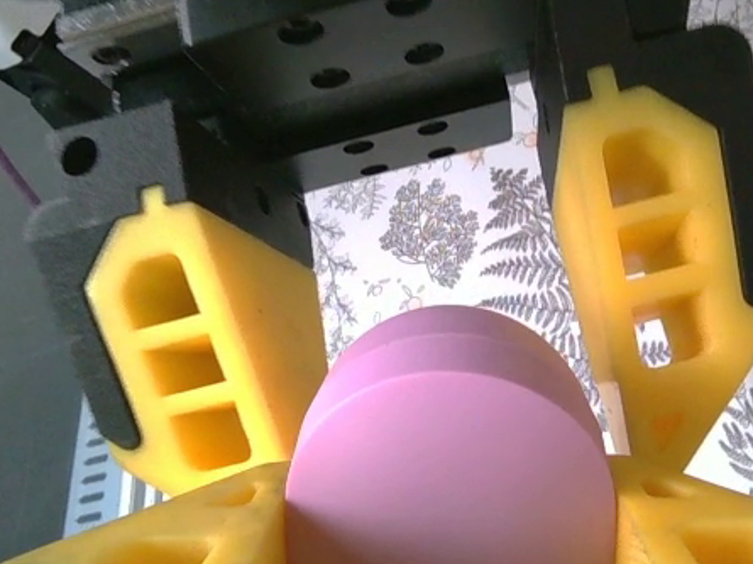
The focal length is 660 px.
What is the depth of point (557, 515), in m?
0.075
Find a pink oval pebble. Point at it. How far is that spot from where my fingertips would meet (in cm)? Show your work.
Where the fingertips would meet: pixel (446, 493), depth ~ 9.3 cm
Pink oval pebble: pixel (450, 488), depth ~ 7.4 cm
Ahead = object depth - fingertip depth = 7.4 - 9.3 = -1.9 cm
Right of the fingertips ~ 0.0 cm
Down from the fingertips ~ -0.8 cm
Straight-line distance = sqrt(ahead**2 + right**2 + down**2) = sqrt((-1.9)**2 + 0.0**2 + (-0.8)**2) = 2.1 cm
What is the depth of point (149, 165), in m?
0.094
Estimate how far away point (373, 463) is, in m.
0.074
